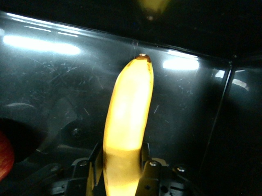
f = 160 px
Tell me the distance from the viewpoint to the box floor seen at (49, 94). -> ~0.166 meters
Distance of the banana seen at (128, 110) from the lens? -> ~0.120 meters
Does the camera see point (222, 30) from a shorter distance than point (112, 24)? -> Yep
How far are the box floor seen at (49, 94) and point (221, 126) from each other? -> ~0.184 meters
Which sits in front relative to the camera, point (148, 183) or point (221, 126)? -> Point (148, 183)
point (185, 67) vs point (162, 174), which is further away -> Point (185, 67)
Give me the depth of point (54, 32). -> ~0.155 meters
